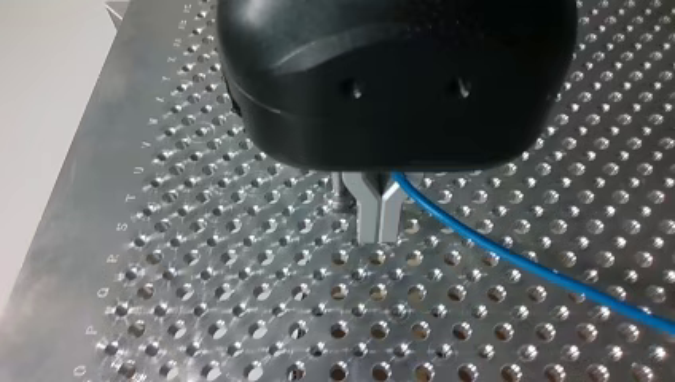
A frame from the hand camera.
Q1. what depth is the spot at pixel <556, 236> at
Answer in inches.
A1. 10.4

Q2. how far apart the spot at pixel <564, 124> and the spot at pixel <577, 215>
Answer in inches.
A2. 2.7

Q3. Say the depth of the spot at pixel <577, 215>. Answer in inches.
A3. 10.7

